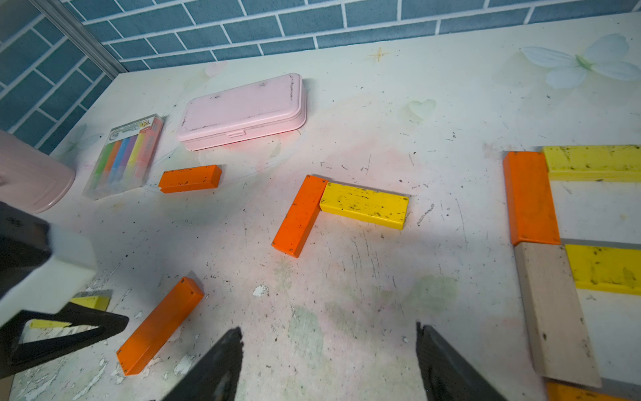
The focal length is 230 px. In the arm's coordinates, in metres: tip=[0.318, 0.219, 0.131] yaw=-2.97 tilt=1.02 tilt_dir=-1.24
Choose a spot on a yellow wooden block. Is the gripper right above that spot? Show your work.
Yellow wooden block: pixel (575, 163)
Spot straight below the gripper: (358, 344)
Gap right in the picture ≈ 0.207 m
Gap up in the picture ≈ 0.136 m
Picture right, in the arm's axes = (cos(yaw), sin(yaw)) = (cos(-2.97), sin(-2.97)) = (-0.985, -0.171)
Picture up, in the arm's axes = (-sin(yaw), cos(yaw)) = (0.171, -0.985)
Move = gap right × picture right + gap up × picture up = 0.207 × (-0.985, -0.171) + 0.136 × (0.171, -0.985) = (-0.181, -0.169) m
Goal = tip + move = (0.318, 0.219) + (-0.181, -0.169) = (0.137, 0.050) m
Distance to move = √((-0.181)² + (-0.169)²) = 0.248 m
Lined up (within 0.02 m)? 0.248 ≥ 0.02, so no
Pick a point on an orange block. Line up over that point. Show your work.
Orange block: pixel (174, 308)
Spot straight below the gripper: (358, 344)
Gap right in the picture ≈ -0.186 m
Gap up in the picture ≈ 0.029 m
Picture right, in the arm's axes = (cos(yaw), sin(yaw)) = (cos(-2.97), sin(-2.97)) = (-0.985, -0.171)
Picture up, in the arm's axes = (-sin(yaw), cos(yaw)) = (0.171, -0.985)
Move = gap right × picture right + gap up × picture up = -0.186 × (-0.985, -0.171) + 0.029 × (0.171, -0.985) = (0.188, 0.003) m
Goal = tip + move = (0.318, 0.219) + (0.188, 0.003) = (0.506, 0.222) m
Distance to move = √(0.188² + 0.003²) = 0.188 m
Already lined up (within 0.02 m)? 0.188 ≥ 0.02, so no
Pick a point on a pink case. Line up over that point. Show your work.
Pink case: pixel (261, 109)
Spot straight below the gripper: (358, 344)
Gap right in the picture ≈ -0.115 m
Gap up in the picture ≈ 0.271 m
Picture right, in the arm's axes = (cos(yaw), sin(yaw)) = (cos(-2.97), sin(-2.97)) = (-0.985, -0.171)
Picture up, in the arm's axes = (-sin(yaw), cos(yaw)) = (0.171, -0.985)
Move = gap right × picture right + gap up × picture up = -0.115 × (-0.985, -0.171) + 0.271 × (0.171, -0.985) = (0.160, -0.247) m
Goal = tip + move = (0.318, 0.219) + (0.160, -0.247) = (0.478, -0.028) m
Distance to move = √(0.160² + (-0.247)²) = 0.294 m
Already lined up (within 0.02 m)? 0.294 ≥ 0.02, so no
